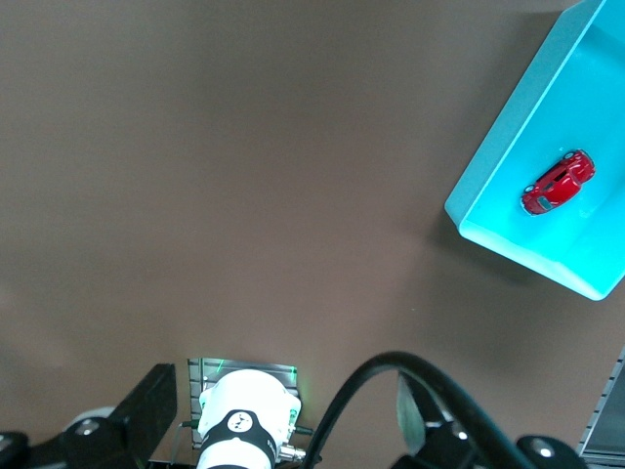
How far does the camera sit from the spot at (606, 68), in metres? 0.514 metres.
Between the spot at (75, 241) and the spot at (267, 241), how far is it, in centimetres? 29.1 centimetres.
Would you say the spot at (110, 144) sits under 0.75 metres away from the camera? Yes.
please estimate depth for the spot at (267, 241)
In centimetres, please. 57.3 centimetres.
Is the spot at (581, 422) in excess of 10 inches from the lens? Yes.
